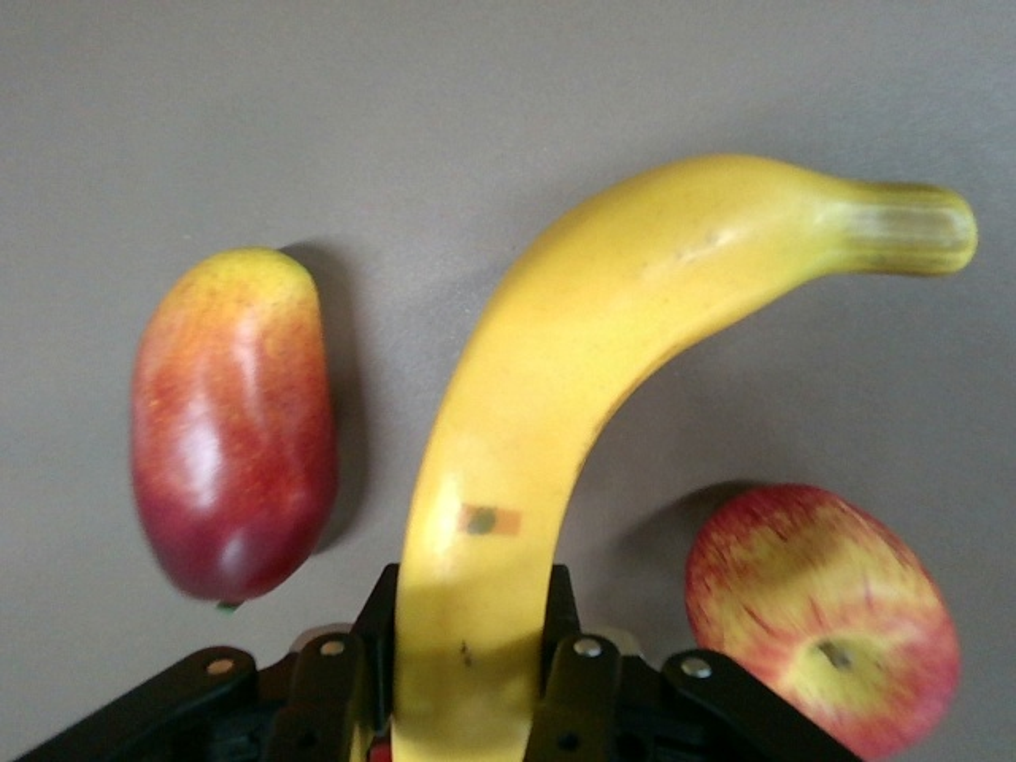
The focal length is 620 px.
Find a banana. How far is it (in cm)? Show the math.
Position in the image: (686, 246)
Edges: (395, 648), (820, 174)
Size in the image = √((820 − 395)² + (648 − 174)²) = 637 px
Actual size ≈ 13.2 cm
Depth = focal length × actual size / size in the image = 620 × 13.2 / 637 = 12.8 cm
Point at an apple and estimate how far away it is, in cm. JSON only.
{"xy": [802, 588], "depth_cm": 16.1}
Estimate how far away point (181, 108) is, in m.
0.223
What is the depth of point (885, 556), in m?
0.162
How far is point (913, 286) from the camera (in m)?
0.202
